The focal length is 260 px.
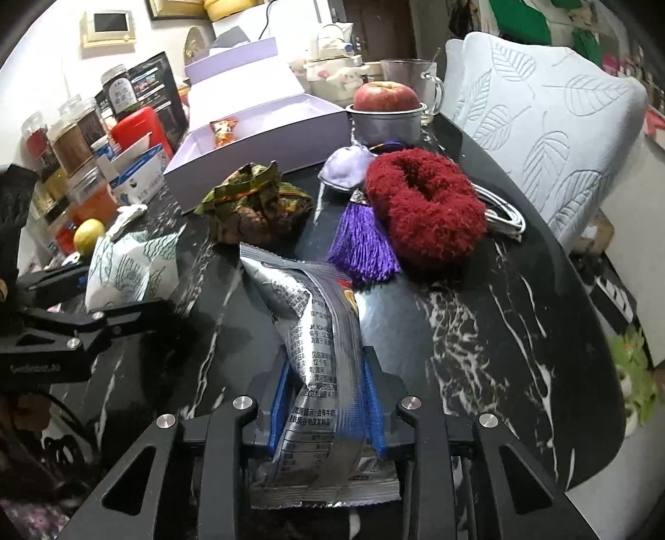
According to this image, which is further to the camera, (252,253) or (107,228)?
(107,228)

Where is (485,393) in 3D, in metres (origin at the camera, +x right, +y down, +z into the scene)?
(0.078, 0.061, 0.105)

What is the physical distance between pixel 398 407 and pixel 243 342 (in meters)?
0.104

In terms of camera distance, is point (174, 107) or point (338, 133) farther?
point (174, 107)

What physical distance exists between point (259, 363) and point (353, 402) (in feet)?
0.222

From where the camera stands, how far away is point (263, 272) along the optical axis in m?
0.112

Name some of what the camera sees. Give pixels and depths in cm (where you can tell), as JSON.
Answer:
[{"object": "white cable", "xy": [505, 215]}, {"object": "silver snack packet", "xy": [306, 317], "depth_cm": 10.5}, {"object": "glass mug", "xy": [411, 80]}, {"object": "purple tassel", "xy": [365, 244], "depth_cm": 17.6}, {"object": "red fluffy ring", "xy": [425, 210]}]

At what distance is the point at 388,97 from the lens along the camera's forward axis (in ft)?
0.759

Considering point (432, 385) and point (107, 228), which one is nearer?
point (432, 385)

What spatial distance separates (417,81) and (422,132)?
0.270 feet

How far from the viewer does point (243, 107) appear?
391 mm

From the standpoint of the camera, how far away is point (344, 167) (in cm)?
22.2

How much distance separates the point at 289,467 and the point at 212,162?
284 millimetres

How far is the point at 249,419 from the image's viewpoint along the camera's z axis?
0.236 feet

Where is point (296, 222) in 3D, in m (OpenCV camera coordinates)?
(-0.031, -0.040, 0.218)

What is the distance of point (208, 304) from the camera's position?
6.79 inches

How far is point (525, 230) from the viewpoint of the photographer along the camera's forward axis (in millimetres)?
174

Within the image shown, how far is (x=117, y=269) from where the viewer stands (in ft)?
0.361
